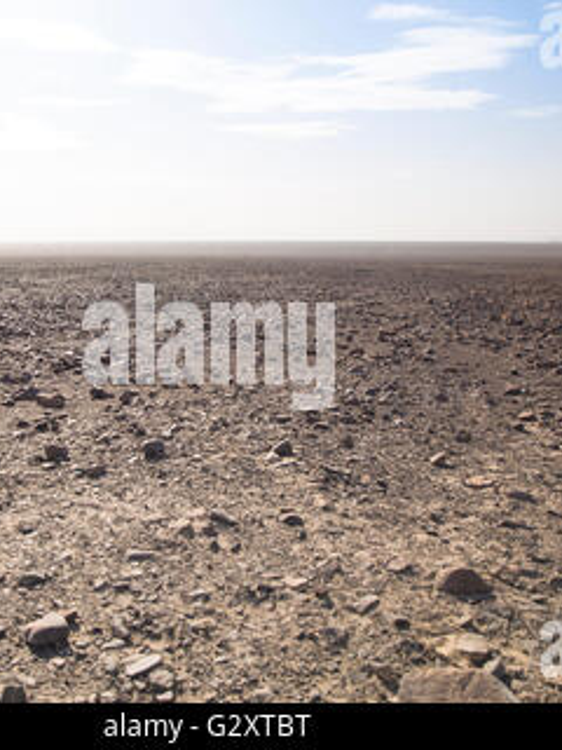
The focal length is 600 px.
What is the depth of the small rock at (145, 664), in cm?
317.0
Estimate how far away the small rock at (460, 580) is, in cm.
388.5
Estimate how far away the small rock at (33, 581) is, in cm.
395.9
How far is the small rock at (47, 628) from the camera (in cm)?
336.3
